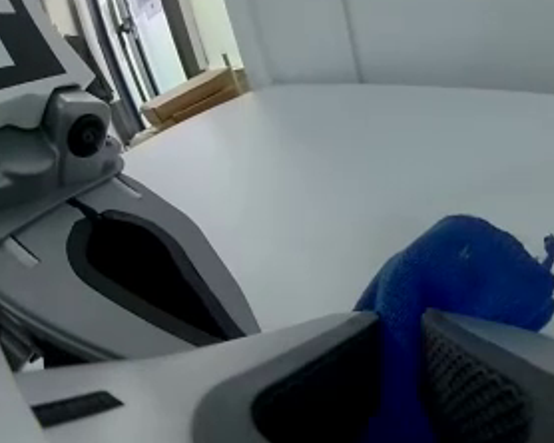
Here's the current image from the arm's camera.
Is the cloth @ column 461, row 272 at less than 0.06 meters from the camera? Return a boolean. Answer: false
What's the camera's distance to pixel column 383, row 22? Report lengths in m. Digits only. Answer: 0.458
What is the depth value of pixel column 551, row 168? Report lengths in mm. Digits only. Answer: 162
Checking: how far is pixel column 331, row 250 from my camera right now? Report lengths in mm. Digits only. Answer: 201
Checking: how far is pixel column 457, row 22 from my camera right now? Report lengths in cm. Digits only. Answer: 35.6
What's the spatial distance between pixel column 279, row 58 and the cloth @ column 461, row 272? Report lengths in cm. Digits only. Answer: 75.6
